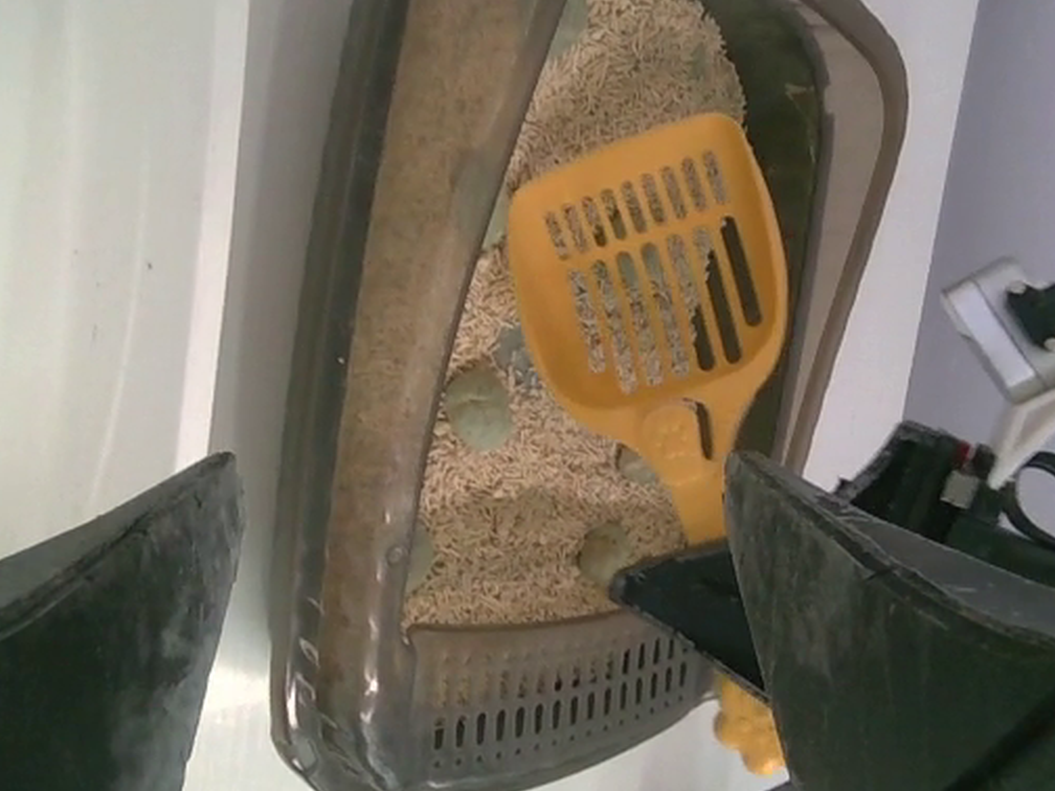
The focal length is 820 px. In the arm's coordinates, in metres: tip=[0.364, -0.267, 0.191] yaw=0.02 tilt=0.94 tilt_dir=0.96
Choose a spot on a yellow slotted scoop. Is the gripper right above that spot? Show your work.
Yellow slotted scoop: pixel (654, 279)
Spot straight below the gripper: (176, 366)
Gap right in the image: about 0.154 m
Gap up in the image: about 0.027 m
Image right, in the arm's axes = (cos(yaw), sin(yaw)) = (cos(0.02), sin(0.02)) = (1.000, 0.020)
Image up, in the arm's axes = (-sin(yaw), cos(yaw)) = (-0.020, 1.000)
Move = gap right * image right + gap up * image up = 0.154 * (1.000, 0.020) + 0.027 * (-0.020, 1.000) = (0.153, 0.030) m
Goal = tip + move = (0.364, -0.267) + (0.153, 0.030) = (0.517, -0.237) m
Length of the move = sqrt(0.153^2 + 0.030^2) = 0.156 m
Lined up (within 0.02 m)? 0.156 >= 0.02, so no
